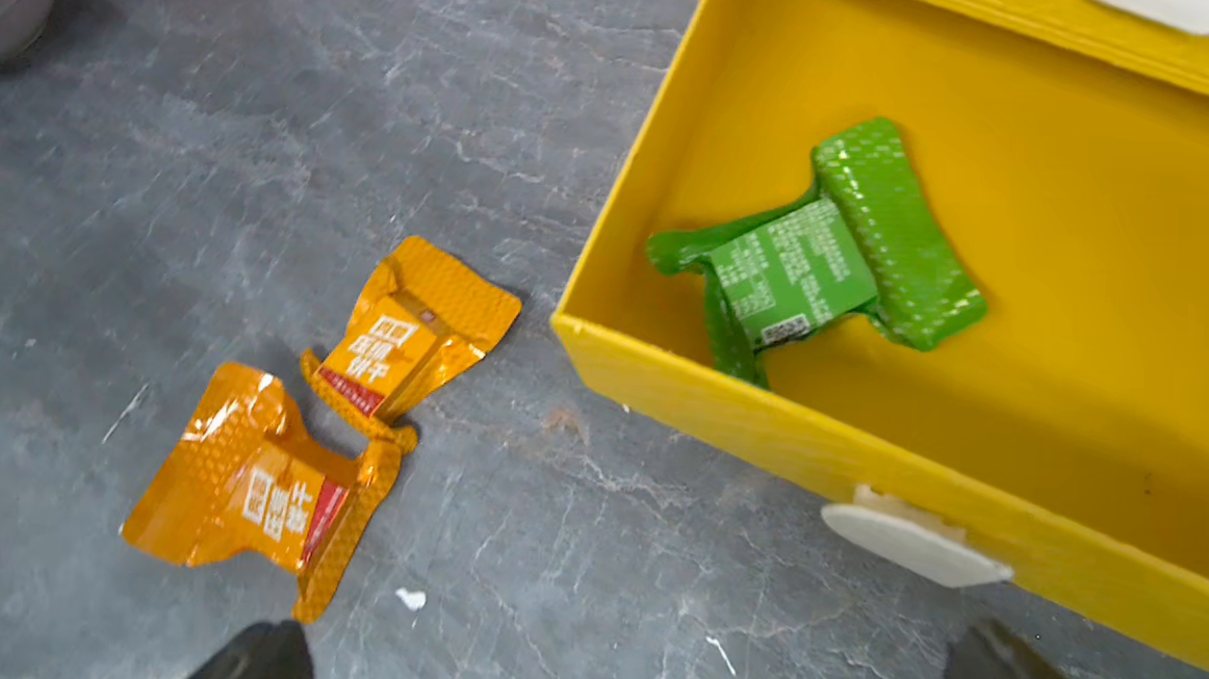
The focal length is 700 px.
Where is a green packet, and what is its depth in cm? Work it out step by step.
Pixel: (849, 250)
Edges: (710, 337), (931, 215)
Apparent size = sqrt((931 - 710)**2 + (337 - 215)**2) = 252 px
Real size ~ 7.9 cm
Distance = focal length * real size / apparent size = 700 * 7.9 / 252 = 21.9 cm
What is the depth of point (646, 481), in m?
0.276
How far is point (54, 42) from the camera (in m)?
0.375
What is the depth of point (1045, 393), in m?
0.206
